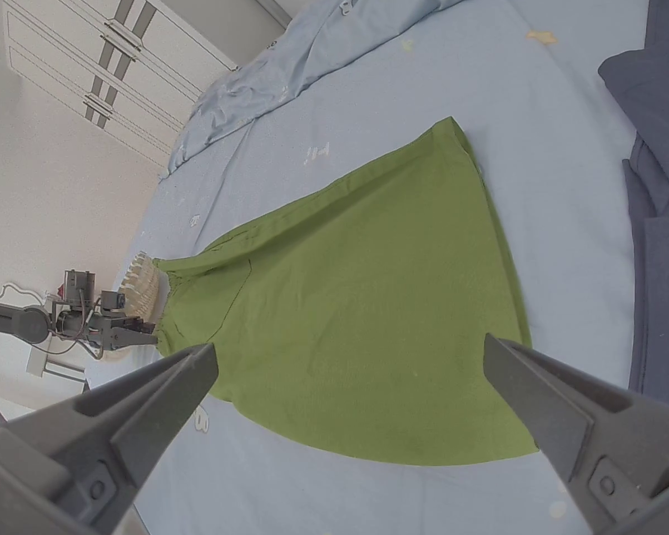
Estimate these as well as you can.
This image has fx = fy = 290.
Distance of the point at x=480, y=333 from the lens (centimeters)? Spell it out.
Eighteen centimetres.

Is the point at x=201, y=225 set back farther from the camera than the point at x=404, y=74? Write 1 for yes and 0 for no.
1

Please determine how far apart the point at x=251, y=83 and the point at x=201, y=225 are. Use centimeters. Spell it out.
Thirty-nine centimetres.

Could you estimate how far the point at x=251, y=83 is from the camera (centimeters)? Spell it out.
Sixty-three centimetres.

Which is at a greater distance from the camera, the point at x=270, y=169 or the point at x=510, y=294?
The point at x=270, y=169.

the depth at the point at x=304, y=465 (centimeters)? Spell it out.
Twenty-four centimetres.

